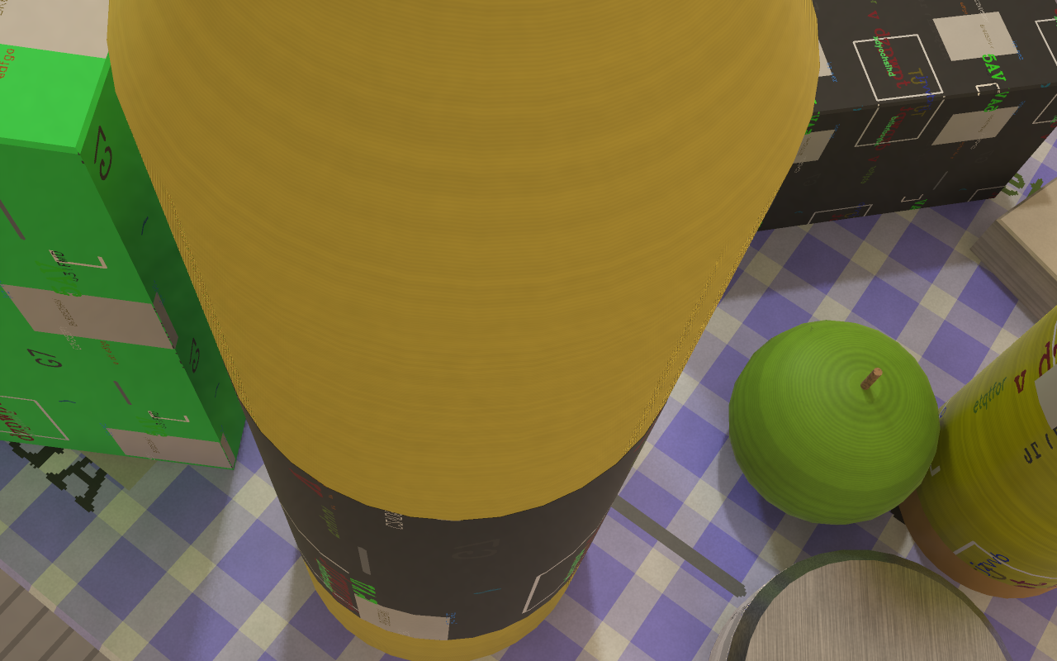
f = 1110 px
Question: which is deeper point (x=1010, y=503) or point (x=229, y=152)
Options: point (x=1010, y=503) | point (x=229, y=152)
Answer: point (x=1010, y=503)

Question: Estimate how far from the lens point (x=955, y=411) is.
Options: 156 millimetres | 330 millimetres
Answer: 330 millimetres

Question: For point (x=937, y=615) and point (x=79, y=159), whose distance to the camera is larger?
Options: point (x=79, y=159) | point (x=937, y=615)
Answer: point (x=937, y=615)

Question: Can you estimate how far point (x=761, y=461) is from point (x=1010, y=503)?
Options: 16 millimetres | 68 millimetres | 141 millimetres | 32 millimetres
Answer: 68 millimetres

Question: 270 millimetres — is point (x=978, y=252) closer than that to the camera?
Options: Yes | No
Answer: No

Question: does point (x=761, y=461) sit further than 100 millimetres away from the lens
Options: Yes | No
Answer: Yes

